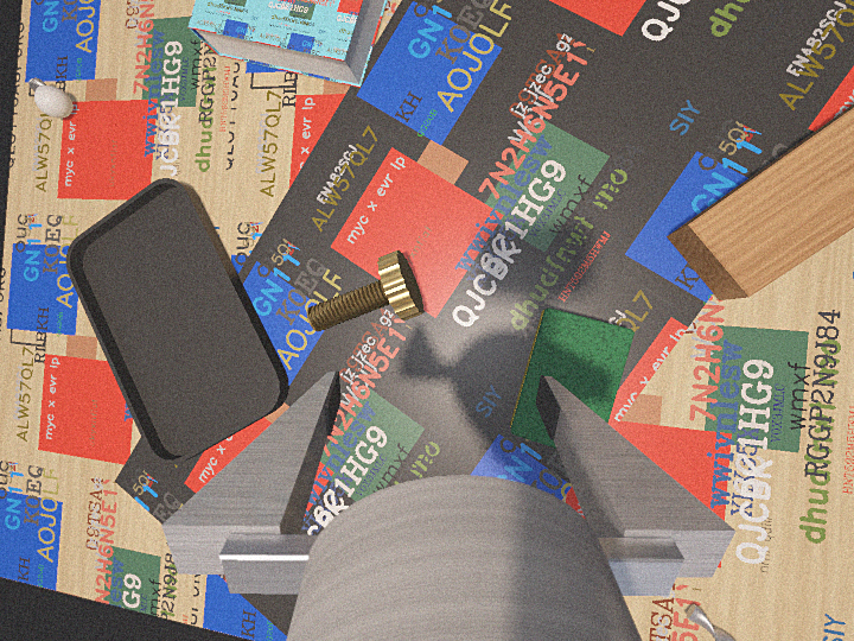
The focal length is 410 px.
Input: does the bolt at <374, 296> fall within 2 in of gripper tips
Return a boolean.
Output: False
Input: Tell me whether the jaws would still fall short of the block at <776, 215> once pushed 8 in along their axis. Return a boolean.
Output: False
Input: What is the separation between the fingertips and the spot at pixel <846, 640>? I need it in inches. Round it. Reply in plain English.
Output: The spot at pixel <846, 640> lies roughly 13 in from the fingertips.
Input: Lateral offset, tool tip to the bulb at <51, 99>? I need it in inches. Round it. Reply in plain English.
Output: To line the gripper up with the bulb at <51, 99>, it needs to move 13 in left.
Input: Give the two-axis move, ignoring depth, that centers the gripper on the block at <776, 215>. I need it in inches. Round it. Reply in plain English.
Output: Getting the TCP in line with the block at <776, 215> takes 8 in right and 2 in up.
